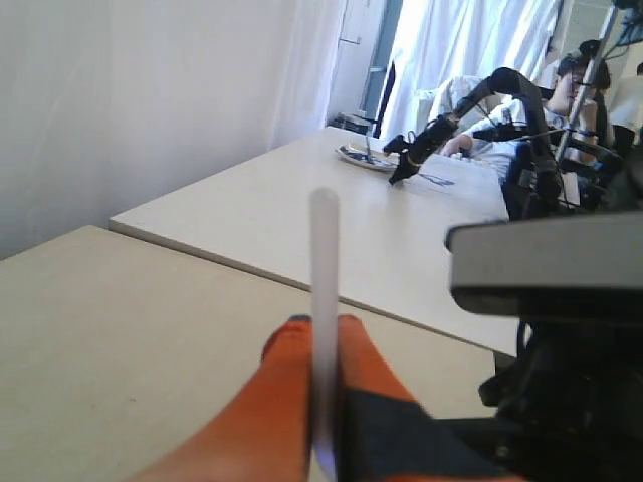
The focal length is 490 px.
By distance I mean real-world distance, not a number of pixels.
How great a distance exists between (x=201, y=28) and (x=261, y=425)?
1.191m

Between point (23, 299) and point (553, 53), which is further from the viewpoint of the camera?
point (553, 53)

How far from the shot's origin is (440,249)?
1.076 metres

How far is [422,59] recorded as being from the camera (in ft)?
11.049

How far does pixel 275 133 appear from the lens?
1737 mm

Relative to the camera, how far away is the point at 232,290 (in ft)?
2.417

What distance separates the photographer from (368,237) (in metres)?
1.058

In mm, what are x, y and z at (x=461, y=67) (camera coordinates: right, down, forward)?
(946, -1006, 3322)

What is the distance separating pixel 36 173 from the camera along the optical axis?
818mm

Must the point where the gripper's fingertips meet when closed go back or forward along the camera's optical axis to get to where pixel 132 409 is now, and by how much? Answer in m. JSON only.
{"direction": "forward", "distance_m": 0.366}

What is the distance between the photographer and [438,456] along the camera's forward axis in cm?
6.5

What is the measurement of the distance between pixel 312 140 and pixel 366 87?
7.791ft

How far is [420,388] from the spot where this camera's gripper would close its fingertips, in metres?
0.534

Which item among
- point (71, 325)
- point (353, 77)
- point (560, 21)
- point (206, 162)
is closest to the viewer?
point (71, 325)

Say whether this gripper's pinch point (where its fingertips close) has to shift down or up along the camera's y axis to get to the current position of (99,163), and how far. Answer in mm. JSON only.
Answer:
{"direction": "up", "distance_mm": 137}

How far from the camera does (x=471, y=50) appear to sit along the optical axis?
3.298m

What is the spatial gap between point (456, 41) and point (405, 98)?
48.5cm

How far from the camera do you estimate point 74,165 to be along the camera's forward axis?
89.2 cm

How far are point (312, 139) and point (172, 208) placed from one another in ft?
3.414

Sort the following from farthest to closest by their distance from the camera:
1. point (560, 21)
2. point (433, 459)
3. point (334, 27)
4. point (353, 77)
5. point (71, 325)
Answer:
point (353, 77), point (560, 21), point (334, 27), point (71, 325), point (433, 459)

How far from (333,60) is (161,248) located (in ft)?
4.947

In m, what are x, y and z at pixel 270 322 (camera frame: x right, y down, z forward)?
(-0.067, 0.143, 0.675)

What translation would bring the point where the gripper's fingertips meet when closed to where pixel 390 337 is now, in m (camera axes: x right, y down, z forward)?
(0.098, 0.138, 0.584)

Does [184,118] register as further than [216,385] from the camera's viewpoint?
Yes

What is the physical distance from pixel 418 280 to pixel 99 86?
0.669 meters

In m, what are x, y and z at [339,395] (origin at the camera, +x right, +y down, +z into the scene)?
(0.003, 0.031, 0.086)

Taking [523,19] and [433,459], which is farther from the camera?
[523,19]
